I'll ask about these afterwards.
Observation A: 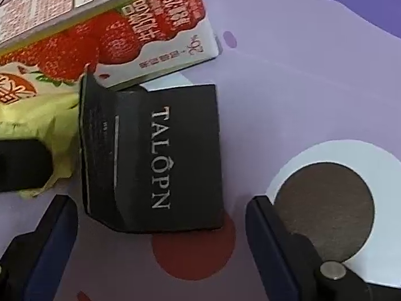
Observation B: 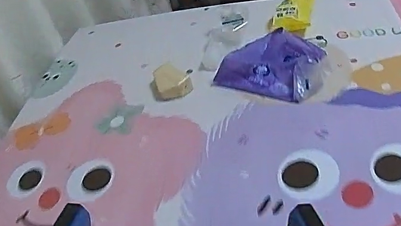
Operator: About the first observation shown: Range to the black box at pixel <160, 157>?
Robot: I'd estimate 13.8 cm.
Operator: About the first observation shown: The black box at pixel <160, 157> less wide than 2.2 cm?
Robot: No.
